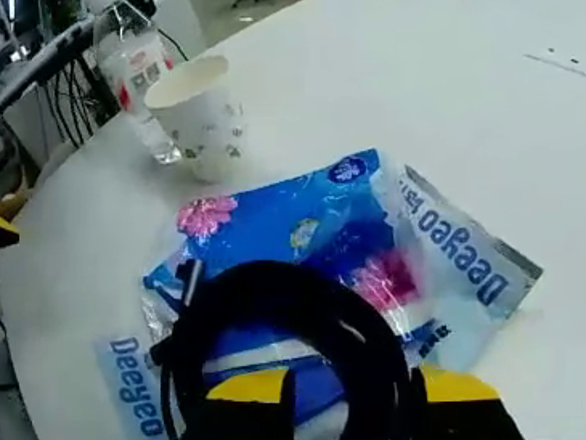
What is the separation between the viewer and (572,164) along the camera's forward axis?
0.18 meters

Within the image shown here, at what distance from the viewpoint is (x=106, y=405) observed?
0.16 metres

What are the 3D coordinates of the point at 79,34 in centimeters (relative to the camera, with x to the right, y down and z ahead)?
(-28.1, -22.8, 32.0)

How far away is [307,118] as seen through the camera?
284 mm

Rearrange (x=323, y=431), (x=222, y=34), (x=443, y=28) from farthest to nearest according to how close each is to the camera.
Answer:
(x=222, y=34)
(x=443, y=28)
(x=323, y=431)

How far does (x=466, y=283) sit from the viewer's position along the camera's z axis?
0.455 feet

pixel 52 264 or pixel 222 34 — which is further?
pixel 222 34

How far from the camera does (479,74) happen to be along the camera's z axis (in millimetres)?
270

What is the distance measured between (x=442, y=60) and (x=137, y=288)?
34.9 centimetres

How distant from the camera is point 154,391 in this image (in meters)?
0.15

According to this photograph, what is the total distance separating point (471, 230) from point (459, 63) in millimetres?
238

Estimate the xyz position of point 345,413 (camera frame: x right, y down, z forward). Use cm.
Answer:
(2.0, 8.3, 12.7)

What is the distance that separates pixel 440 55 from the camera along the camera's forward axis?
0.31 m

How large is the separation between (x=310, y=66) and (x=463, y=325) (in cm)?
31.5

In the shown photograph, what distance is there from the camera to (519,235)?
0.16 metres

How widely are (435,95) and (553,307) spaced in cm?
20.4

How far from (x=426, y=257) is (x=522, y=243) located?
2.48 inches

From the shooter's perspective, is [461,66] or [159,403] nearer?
[159,403]

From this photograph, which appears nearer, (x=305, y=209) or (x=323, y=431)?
(x=323, y=431)

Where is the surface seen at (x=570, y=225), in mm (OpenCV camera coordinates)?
(163, 4, 152)

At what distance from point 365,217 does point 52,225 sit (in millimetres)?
339

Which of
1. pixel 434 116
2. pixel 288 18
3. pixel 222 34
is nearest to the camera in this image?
pixel 434 116

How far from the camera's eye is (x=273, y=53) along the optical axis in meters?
0.41
